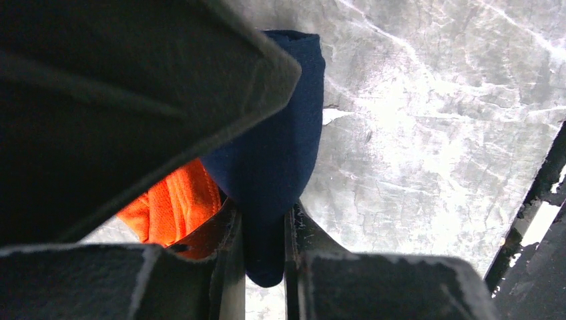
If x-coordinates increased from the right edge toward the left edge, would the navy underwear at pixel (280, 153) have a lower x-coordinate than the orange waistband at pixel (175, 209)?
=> yes
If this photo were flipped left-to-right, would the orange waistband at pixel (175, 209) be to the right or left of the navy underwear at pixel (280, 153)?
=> right
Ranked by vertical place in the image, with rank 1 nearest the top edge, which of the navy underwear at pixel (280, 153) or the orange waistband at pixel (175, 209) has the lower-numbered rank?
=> the navy underwear
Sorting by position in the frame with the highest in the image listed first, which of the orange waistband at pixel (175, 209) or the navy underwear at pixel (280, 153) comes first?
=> the navy underwear
